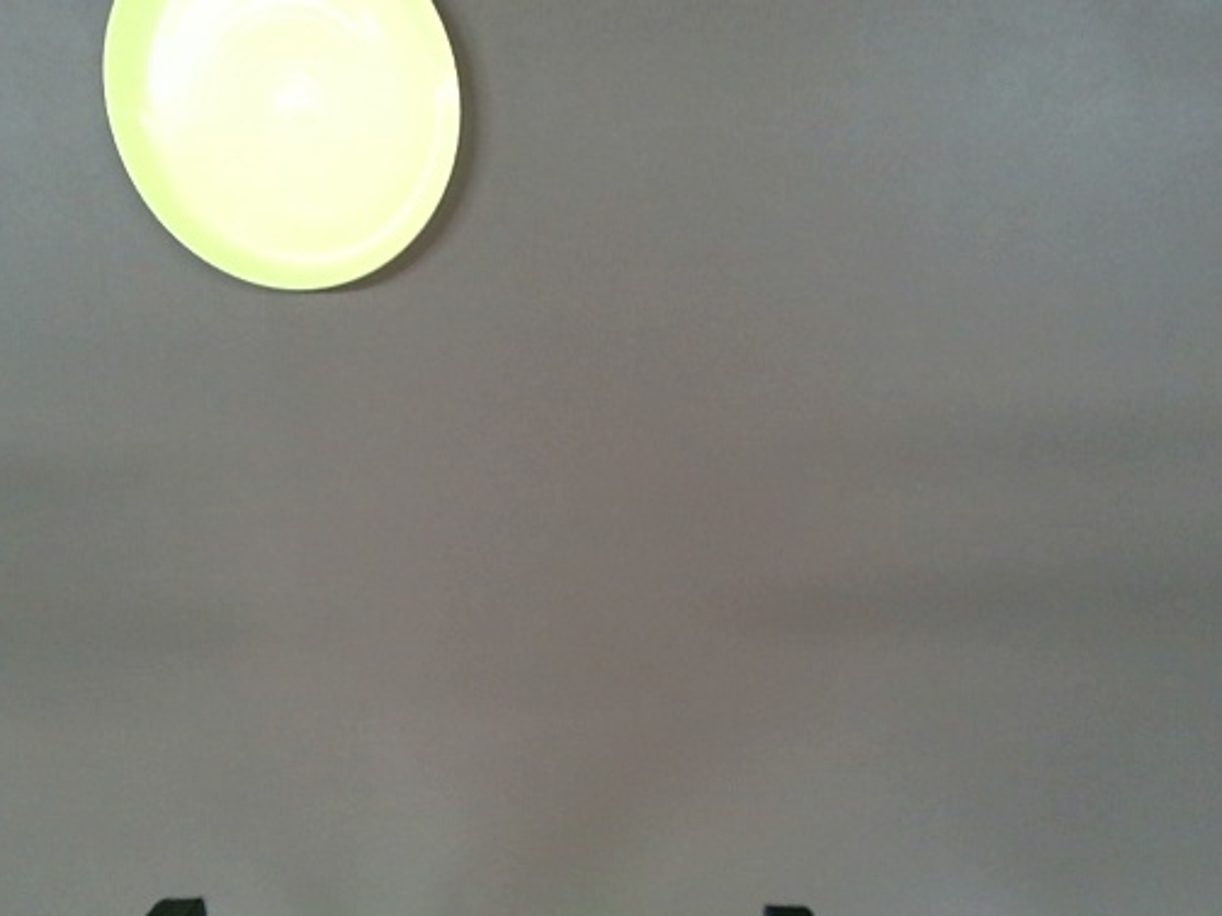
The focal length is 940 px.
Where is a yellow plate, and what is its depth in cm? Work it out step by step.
Position in the image: (285, 137)
Endpoints: (117, 145), (457, 145)
Span in the image = 457 − 117 = 340 px
Actual span ≈ 18.1 cm
Depth = focal length × actual span ÷ span in the image = 940 × 18.1 ÷ 340 = 50.0 cm
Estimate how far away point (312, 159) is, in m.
0.51
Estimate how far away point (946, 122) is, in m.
0.50
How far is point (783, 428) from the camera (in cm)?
56.6
